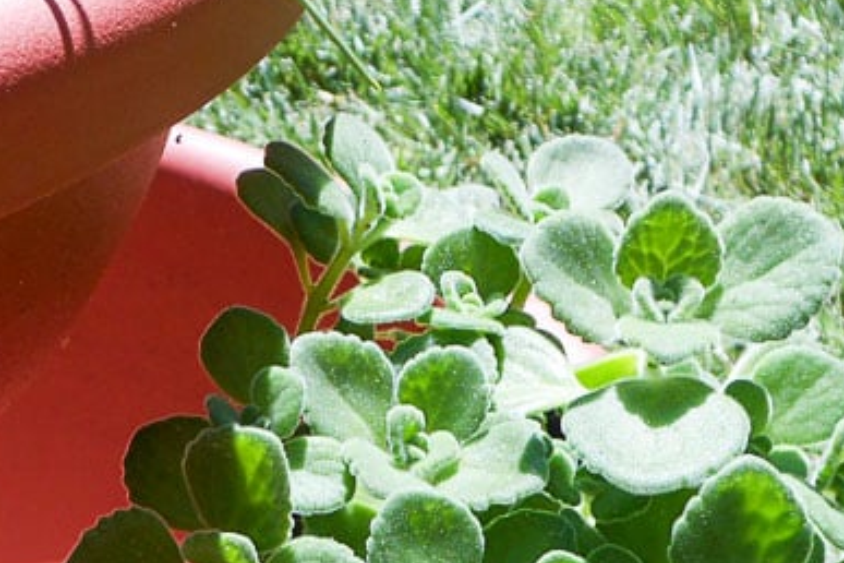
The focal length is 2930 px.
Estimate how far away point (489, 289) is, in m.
0.74
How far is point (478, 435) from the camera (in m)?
0.68
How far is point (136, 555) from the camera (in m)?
0.68
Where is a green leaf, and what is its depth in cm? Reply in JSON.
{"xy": [655, 433], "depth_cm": 64.2}
